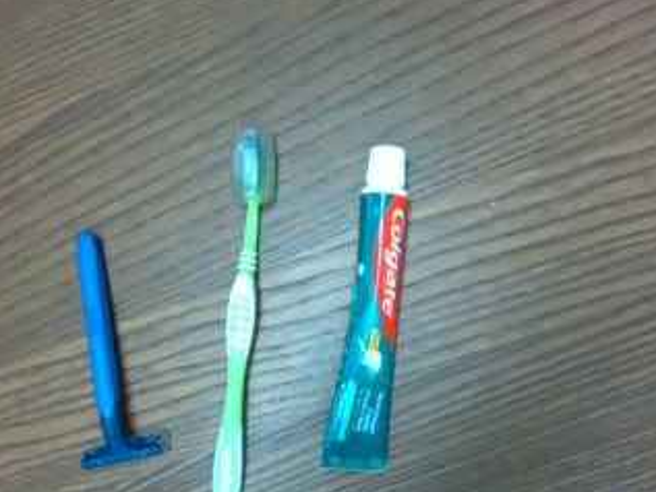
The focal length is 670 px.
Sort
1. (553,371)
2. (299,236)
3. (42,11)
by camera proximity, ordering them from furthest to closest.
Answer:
(42,11) → (299,236) → (553,371)

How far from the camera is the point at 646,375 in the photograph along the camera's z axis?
30.1 centimetres

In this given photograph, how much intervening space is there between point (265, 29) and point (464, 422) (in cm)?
21.5

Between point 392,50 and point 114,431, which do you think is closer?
point 114,431

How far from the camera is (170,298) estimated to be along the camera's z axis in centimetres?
32.7

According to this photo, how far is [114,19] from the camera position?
1.164 ft

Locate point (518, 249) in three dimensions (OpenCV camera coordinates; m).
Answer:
(0.086, 0.002, 0.315)

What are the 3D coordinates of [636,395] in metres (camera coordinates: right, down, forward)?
(0.134, 0.066, 0.300)

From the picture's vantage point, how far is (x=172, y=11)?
1.156ft

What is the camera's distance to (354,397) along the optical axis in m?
0.29

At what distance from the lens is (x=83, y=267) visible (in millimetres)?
322

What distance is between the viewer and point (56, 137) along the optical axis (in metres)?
0.35

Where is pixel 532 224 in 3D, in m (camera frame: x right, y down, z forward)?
(0.093, -0.009, 0.317)

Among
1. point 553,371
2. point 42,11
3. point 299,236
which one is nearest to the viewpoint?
point 553,371

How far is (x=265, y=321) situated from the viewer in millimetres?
321

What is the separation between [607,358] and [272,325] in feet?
0.50

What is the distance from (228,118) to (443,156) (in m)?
0.11

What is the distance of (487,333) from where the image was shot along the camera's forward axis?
31.0 cm

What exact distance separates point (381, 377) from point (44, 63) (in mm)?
242

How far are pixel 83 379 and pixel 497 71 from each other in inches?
9.87

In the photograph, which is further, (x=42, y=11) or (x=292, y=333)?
(x=42, y=11)

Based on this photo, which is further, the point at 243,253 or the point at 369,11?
the point at 369,11

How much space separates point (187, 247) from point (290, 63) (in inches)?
4.15
